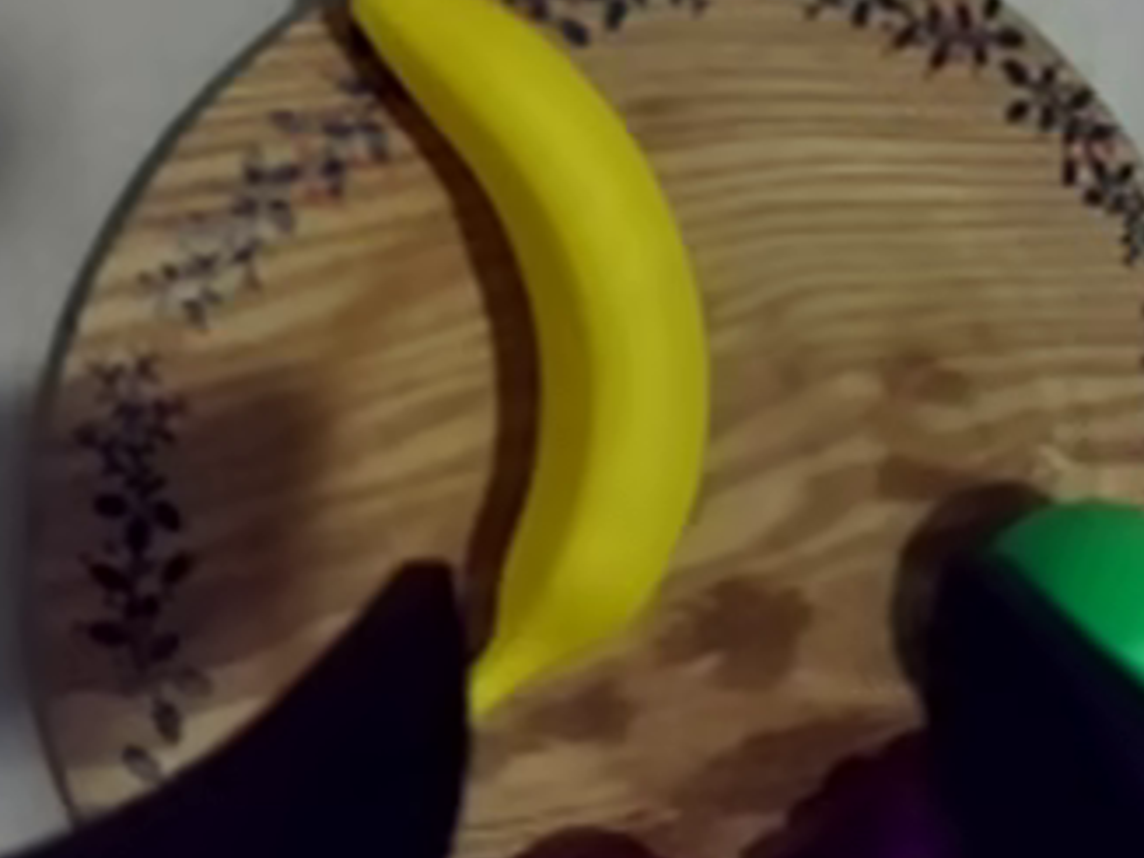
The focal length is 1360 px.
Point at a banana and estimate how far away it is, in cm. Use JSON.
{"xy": [516, 106], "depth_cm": 26.0}
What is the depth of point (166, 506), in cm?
26.1
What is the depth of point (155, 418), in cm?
25.9
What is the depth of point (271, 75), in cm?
26.6
